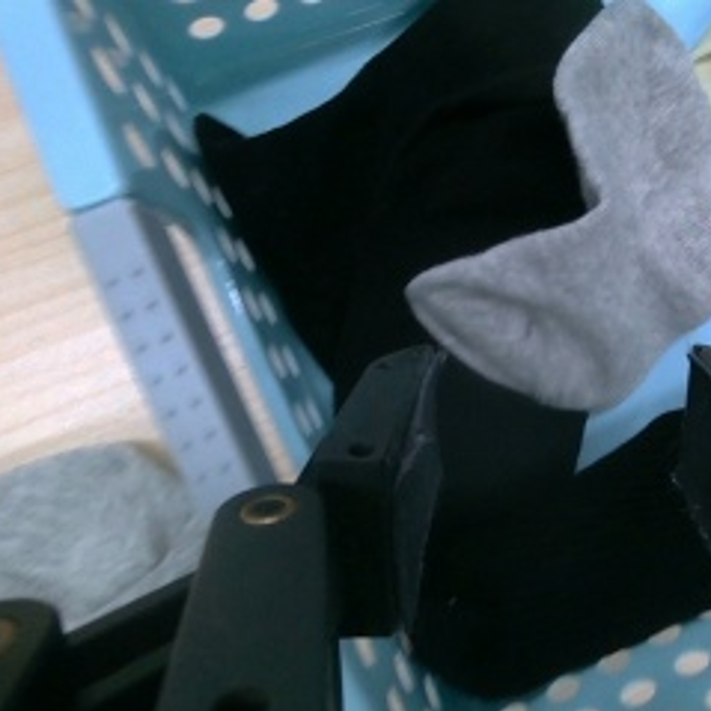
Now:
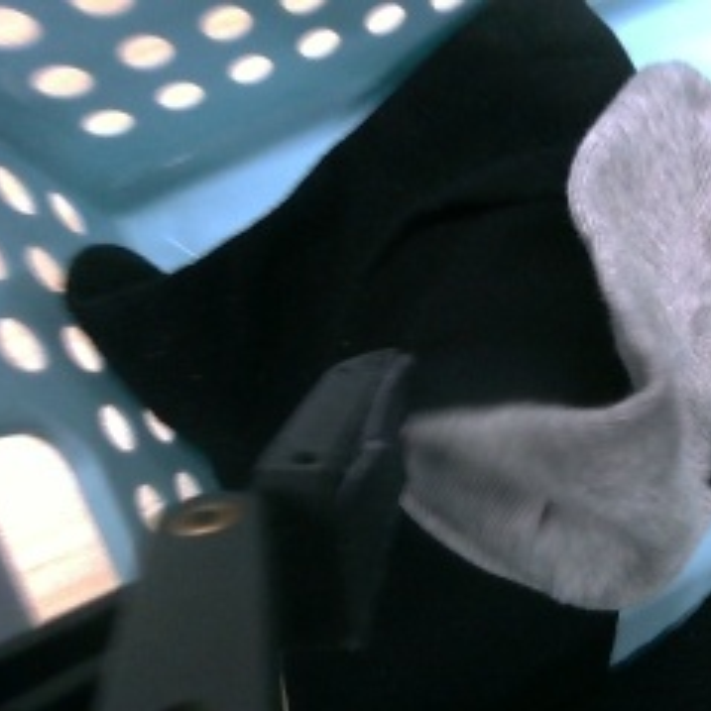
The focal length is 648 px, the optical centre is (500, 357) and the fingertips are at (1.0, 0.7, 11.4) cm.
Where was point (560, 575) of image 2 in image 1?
[541, 379]
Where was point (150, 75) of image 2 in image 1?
out of view
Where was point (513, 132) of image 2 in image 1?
[511, 53]
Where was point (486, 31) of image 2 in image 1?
out of view
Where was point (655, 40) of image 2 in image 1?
out of view
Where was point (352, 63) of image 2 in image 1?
out of view
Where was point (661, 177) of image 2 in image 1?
[623, 86]
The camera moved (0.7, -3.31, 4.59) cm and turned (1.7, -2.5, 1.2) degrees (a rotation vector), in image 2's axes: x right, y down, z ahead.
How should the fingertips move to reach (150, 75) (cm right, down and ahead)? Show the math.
In image 1: out of view, so can't triangulate
Depth ≈ 12.0 cm
Right of the camera = (x - centre x) · depth / focal length = (150 - 500) · 12.0 / 648 = -6.5 cm
Down from the camera = (y - centre y) · depth / focal length = (75 - 357) · 12.0 / 648 = -5.2 cm
Offset = (right, down, depth) - fingertips = (-6.5, -5.2, 12.0) - (1.0, 0.7, 11.4) = (-7.5, -5.9, 0.6) cm
Between the fingers? no
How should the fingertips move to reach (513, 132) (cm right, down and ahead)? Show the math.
In image 1: (511, 53)
Lens distortion: small
Without the rotation = (511, 53) rotated by (-1.7, 2.5, -1.2) degrees = (533, 75)
Shift in y = 75 - 132 = -57 px
Pixels from centre = 75 - 357 = -282 px
Depth = (focal length · move down - pixels from centre · move ahead) / shift = (648 · (-3.31) - (-282) · 4.59) / (-57) = (-2144.88 - (-1294.38)) / (-57) = -850.5 / (-57) = 14.9 cm
Right of the camera = (x - centre x) · depth / focal length = (513 - 500) · 14.9 / 648 = 0.3 cm
Down from the camera = (y - centre y) · depth / focal length = (132 - 357) · 14.9 / 648 = -5.2 cm
Offset = (right, down, depth) - fingertips = (0.3, -5.2, 14.9) - (1.0, 0.7, 11.4) = (-0.7, -5.9, 3.5) cm
Between the fingers? no
